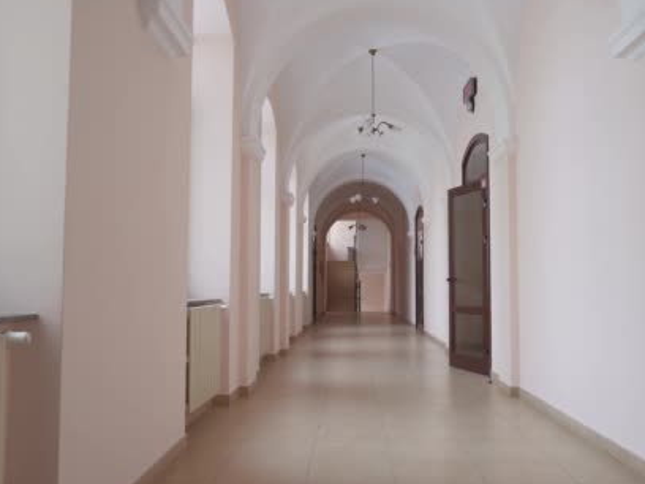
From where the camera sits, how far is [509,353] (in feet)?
21.1

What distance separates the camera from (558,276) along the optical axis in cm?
510

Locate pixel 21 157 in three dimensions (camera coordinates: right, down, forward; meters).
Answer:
(-1.16, -0.32, 2.40)

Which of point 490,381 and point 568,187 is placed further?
point 490,381

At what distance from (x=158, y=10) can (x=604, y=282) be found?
328 centimetres

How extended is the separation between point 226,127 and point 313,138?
659 cm

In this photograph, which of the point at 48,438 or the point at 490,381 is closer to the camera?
the point at 48,438

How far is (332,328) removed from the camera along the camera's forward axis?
16.4 m

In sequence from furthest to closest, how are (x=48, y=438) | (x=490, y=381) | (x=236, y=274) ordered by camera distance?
(x=490, y=381)
(x=236, y=274)
(x=48, y=438)

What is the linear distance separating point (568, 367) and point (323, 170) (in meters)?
11.6

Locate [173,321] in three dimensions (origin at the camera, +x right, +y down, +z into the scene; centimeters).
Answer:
(-92, 49, 381)

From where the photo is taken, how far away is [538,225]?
18.6 feet

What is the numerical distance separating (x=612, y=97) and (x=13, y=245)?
3666 mm

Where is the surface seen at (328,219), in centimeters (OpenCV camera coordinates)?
(22, -85, 2296)

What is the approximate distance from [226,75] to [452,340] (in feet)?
16.7

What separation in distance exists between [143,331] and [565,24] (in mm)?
4027

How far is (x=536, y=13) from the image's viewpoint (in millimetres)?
5671

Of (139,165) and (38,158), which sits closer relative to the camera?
(38,158)

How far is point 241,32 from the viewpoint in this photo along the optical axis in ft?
20.1

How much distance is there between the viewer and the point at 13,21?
244 centimetres

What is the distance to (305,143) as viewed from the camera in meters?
11.7

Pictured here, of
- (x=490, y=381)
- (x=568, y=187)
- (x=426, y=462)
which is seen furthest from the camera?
(x=490, y=381)

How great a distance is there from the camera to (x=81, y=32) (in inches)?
98.7
